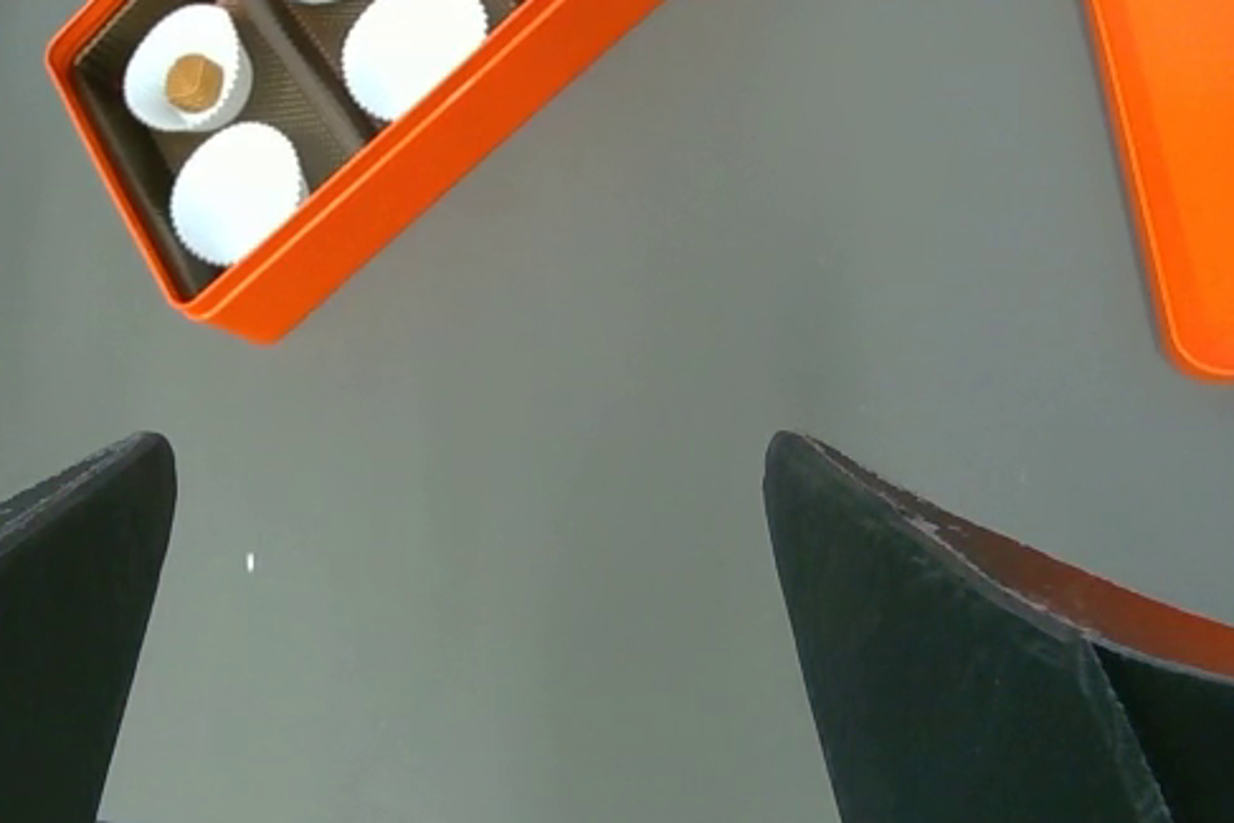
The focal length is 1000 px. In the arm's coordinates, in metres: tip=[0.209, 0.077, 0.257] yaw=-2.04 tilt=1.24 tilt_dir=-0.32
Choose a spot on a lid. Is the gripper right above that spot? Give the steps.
Lid: pixel (1174, 6)
Spot straight below the gripper: (753, 578)
Error right in the picture ≈ 0.170 m
Error up in the picture ≈ 0.195 m
Picture right, in the arm's axes = (cos(yaw), sin(yaw)) = (cos(-2.04), sin(-2.04)) = (-0.452, -0.892)
Picture up, in the arm's axes = (-sin(yaw), cos(yaw)) = (0.892, -0.452)
Move = error right × picture right + error up × picture up = 0.170 × (-0.452, -0.892) + 0.195 × (0.892, -0.452) = (0.097, -0.240) m
Target = tip + move = (0.209, 0.077) + (0.097, -0.240) = (0.306, -0.163) m
Distance to move = √(0.097² + (-0.240)²) = 0.259 m
Lined up (within 0.02 m)? 0.259 ≥ 0.02, so no
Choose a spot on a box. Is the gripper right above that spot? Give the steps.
Box: pixel (492, 120)
Spot straight below the gripper: (753, 578)
Error right in the picture ≈ -0.092 m
Error up in the picture ≈ 0.199 m
Picture right, in the arm's axes = (cos(yaw), sin(yaw)) = (cos(-2.04), sin(-2.04)) = (-0.452, -0.892)
Picture up, in the arm's axes = (-sin(yaw), cos(yaw)) = (0.892, -0.452)
Move = error right × picture right + error up × picture up = -0.092 × (-0.452, -0.892) + 0.199 × (0.892, -0.452) = (0.219, -0.008) m
Target = tip + move = (0.209, 0.077) + (0.219, -0.008) = (0.428, 0.069) m
Distance to move = √(0.219² + (-0.008)²) = 0.219 m
Lined up (within 0.02 m)? 0.219 ≥ 0.02, so no
